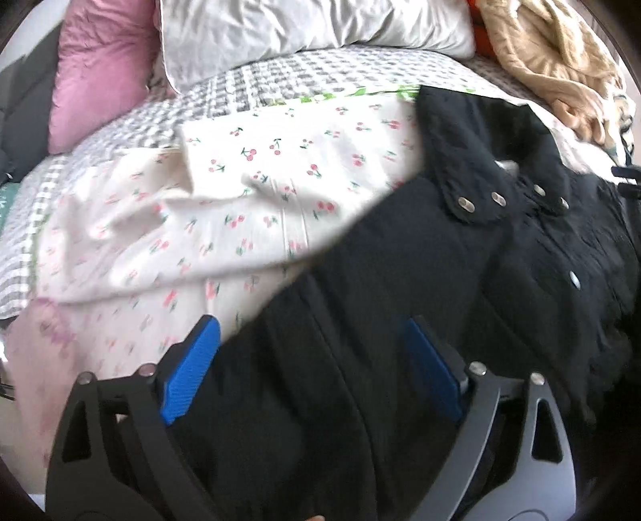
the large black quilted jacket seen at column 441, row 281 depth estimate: 6.1 inches
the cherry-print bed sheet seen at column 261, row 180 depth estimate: 7.6 inches
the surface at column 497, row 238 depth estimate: 6.9 inches
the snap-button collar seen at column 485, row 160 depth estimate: 7.7 inches
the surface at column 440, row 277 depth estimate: 6.2 inches
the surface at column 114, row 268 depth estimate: 7.2 inches
